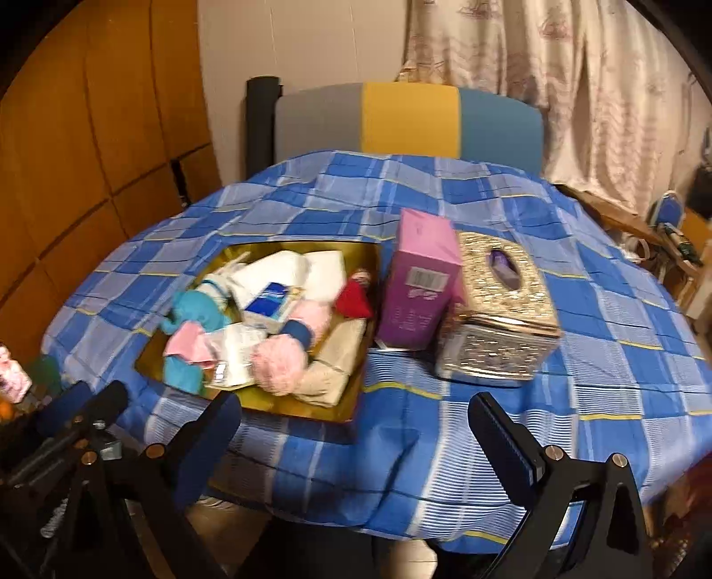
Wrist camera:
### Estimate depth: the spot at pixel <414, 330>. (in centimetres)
28.4cm

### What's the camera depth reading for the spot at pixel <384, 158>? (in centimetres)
78.8cm

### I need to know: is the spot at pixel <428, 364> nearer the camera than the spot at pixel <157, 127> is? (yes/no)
yes

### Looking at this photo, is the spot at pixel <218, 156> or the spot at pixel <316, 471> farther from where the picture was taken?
the spot at pixel <218, 156>

